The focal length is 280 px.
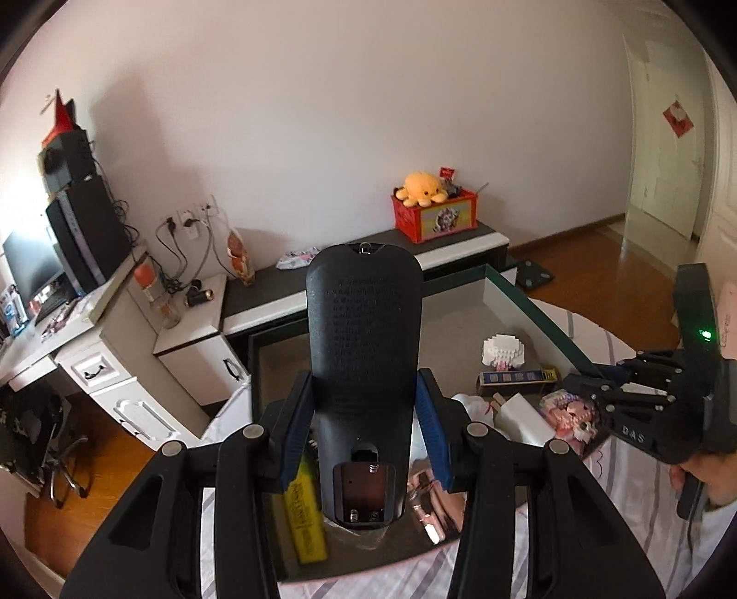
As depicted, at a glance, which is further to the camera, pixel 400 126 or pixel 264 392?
pixel 400 126

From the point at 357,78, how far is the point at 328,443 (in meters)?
1.21

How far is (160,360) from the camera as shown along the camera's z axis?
83.1cm

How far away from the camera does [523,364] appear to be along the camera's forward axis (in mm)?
235

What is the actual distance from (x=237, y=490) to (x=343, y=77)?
1217 millimetres

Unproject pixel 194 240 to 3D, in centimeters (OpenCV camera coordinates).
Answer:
(-68.6, -25.8, 100.0)

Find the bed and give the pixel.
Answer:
(635, 498)

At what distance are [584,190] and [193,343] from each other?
261.3 centimetres

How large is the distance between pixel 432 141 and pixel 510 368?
46.46 inches

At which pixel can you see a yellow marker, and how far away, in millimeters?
(304, 516), 164 millimeters

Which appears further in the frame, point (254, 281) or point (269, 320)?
point (254, 281)

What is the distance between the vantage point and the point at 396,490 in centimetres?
9.7

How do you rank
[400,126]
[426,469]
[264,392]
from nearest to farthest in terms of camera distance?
[426,469] → [264,392] → [400,126]

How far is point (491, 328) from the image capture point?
0.30 metres

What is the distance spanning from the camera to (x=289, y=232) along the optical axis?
1.14m

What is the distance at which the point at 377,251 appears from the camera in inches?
3.97

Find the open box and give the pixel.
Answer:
[520,300]

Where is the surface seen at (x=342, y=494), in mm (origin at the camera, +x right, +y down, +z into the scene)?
(-8, 76, 94)

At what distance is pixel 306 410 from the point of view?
9.3 cm

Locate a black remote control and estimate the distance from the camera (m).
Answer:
(364, 369), 0.101 m

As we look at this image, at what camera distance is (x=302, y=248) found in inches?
47.10
